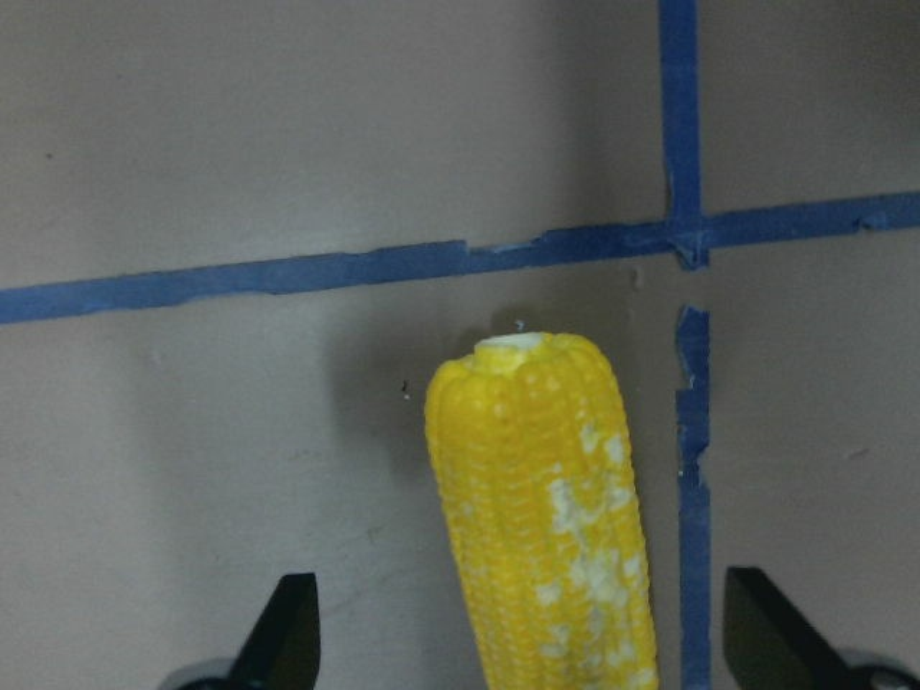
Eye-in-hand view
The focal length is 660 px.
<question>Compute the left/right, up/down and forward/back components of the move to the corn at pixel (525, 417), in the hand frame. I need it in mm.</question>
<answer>right 2 / up 41 / back 0</answer>
